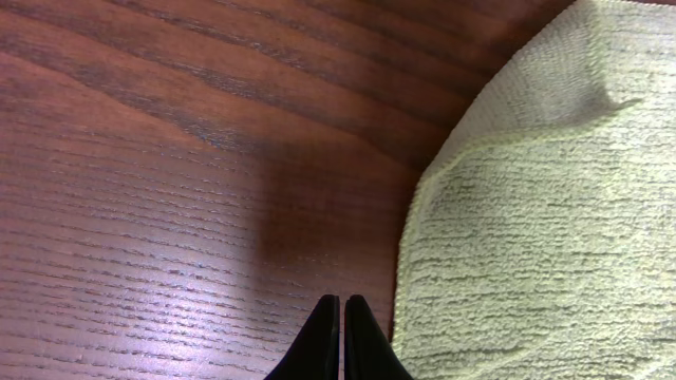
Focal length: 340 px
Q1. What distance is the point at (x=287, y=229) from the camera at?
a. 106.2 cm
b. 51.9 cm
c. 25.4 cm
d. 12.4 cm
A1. d. 12.4 cm

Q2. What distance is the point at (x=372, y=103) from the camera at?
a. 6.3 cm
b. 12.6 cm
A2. b. 12.6 cm

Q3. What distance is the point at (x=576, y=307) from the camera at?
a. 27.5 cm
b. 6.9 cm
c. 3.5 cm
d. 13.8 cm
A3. d. 13.8 cm

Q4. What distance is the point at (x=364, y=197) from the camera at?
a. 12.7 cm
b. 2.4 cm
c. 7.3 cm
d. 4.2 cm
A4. a. 12.7 cm

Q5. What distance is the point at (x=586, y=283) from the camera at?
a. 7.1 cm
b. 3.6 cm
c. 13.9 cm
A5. c. 13.9 cm

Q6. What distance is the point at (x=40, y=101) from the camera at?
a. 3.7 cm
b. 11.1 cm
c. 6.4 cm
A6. b. 11.1 cm

